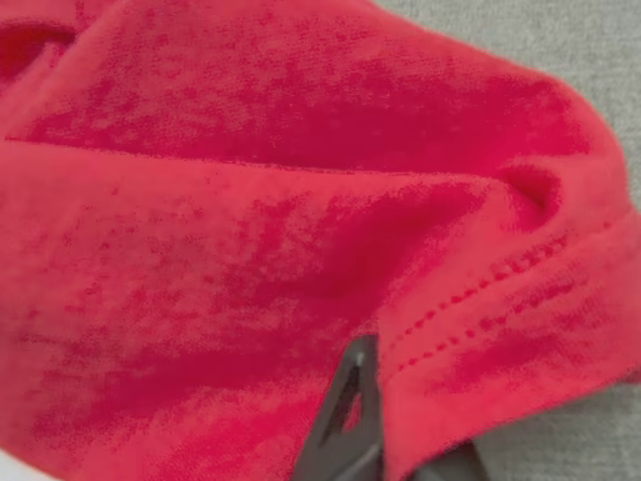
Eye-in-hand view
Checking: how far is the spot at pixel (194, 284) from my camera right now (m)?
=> 0.106
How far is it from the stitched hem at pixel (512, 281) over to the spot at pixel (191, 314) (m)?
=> 0.054
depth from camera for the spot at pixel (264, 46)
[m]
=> 0.108
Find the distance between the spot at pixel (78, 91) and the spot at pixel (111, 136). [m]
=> 0.009
